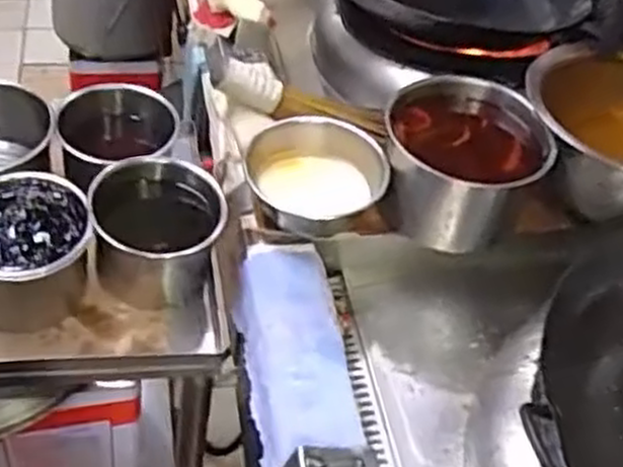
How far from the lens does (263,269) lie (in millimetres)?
925

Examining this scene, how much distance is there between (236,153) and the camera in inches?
41.80

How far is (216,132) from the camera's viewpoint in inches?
48.60

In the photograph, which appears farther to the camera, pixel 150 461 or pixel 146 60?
pixel 146 60

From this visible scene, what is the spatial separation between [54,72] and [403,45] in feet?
5.691

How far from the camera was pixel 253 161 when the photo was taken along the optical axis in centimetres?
104.8

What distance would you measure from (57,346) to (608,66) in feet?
2.541

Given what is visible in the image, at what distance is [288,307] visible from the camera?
0.892m

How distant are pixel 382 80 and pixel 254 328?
564 mm

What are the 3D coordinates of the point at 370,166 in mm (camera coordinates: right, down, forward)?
(73, -86, 1028)

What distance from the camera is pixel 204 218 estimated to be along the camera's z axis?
3.193 feet

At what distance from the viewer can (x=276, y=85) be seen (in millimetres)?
1087

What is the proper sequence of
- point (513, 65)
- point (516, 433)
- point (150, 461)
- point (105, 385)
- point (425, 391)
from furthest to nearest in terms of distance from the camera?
point (150, 461)
point (513, 65)
point (105, 385)
point (425, 391)
point (516, 433)

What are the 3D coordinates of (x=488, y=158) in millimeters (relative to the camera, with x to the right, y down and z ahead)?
(205, -89, 955)

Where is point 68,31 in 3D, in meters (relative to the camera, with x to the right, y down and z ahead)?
(-0.613, -0.509, 1.938)

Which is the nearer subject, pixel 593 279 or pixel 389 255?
pixel 593 279

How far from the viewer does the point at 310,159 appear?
1025 mm

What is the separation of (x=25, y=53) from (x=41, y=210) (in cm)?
202.9

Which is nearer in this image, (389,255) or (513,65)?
(389,255)

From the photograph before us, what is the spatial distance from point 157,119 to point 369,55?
0.414 m

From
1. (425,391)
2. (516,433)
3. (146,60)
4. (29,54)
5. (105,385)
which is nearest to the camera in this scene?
(516,433)

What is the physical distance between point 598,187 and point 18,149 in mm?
729

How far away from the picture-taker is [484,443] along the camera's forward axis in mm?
836
